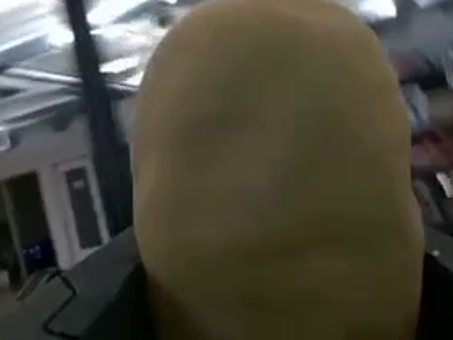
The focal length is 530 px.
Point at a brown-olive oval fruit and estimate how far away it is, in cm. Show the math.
Location: (277, 198)
Edge pixels: (133, 227), (411, 187)
Size in pixels = √((411 - 133)² + (227 - 187)²) = 281 px
Actual size ≈ 4.3 cm
Depth = focal length × actual size / size in pixels = 530 × 4.3 / 281 = 8.1 cm
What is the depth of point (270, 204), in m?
0.074
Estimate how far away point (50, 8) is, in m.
3.137
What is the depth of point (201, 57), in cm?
8.0
